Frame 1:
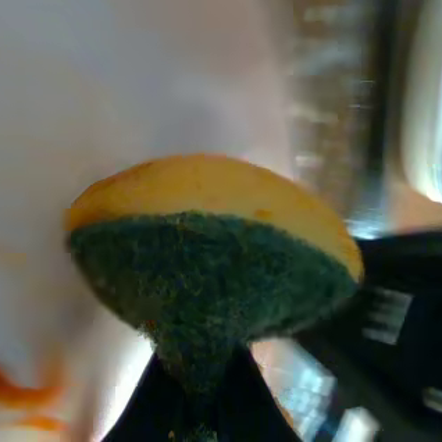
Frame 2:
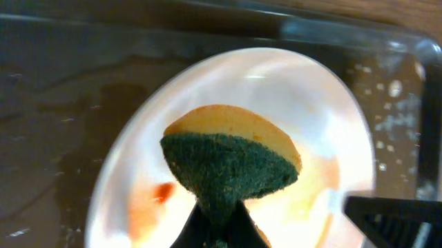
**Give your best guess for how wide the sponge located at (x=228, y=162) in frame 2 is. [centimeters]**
roughly 4.1 centimetres

